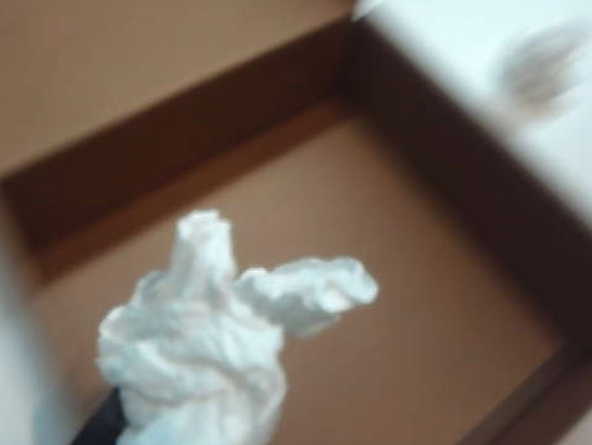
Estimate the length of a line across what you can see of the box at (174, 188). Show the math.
Real span ≈ 21.2 cm
Opposite edges: (18, 260), (419, 76)
Span in pixels = √((419 - 18)² + (260 - 76)²) = 441 px
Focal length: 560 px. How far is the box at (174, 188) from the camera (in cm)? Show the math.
Distance = focal length · real span / span in pixels = 560 · 21.2 / 441 = 26.9 cm
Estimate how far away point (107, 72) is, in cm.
24.9
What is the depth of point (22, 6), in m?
0.27
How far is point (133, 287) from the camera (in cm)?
26.2
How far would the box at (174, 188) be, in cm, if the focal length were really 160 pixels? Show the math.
Distance = focal length · real span / span in pixels = 160 · 21.2 / 441 = 7.7 cm
